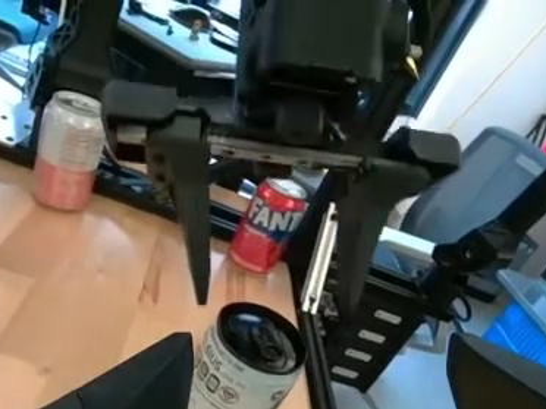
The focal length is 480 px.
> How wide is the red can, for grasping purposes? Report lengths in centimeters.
6.2 centimetres
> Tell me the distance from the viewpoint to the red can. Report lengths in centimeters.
56.8 centimetres
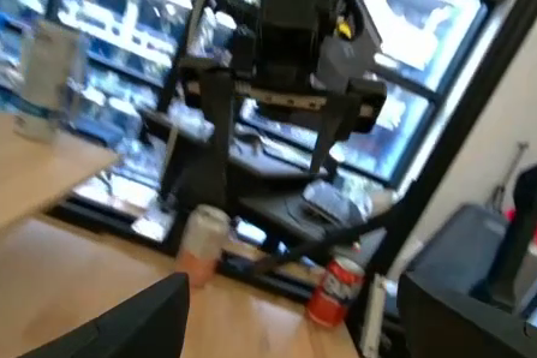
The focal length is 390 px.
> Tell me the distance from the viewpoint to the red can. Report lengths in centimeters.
65.3 centimetres
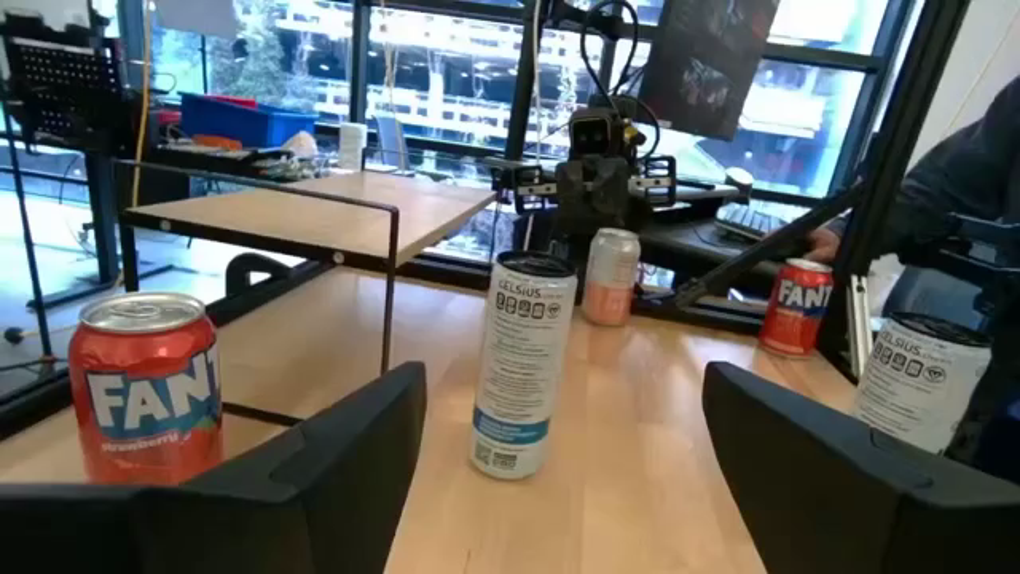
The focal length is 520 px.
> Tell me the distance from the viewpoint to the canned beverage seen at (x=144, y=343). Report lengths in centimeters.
25.3 centimetres
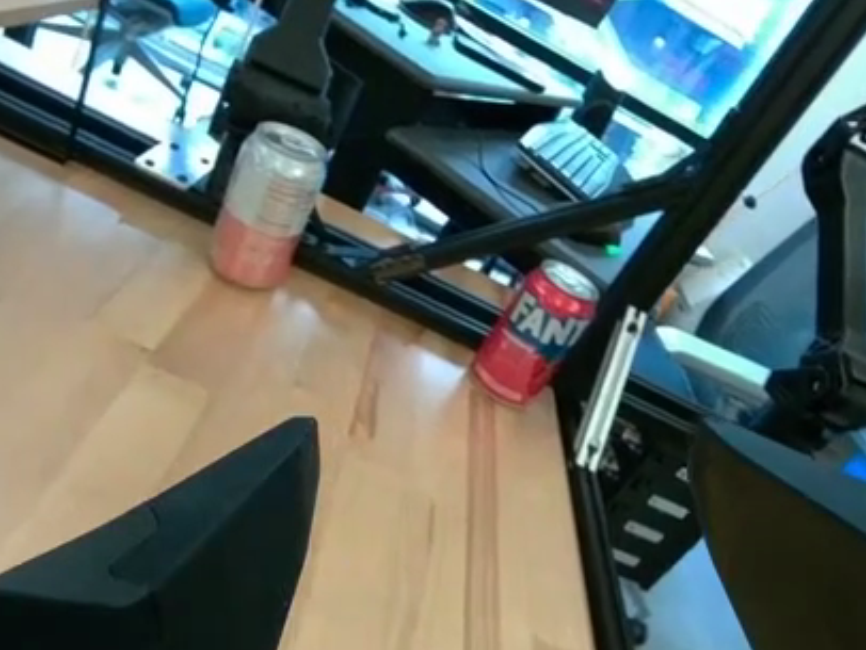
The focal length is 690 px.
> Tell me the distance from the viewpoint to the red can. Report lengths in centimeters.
55.6 centimetres
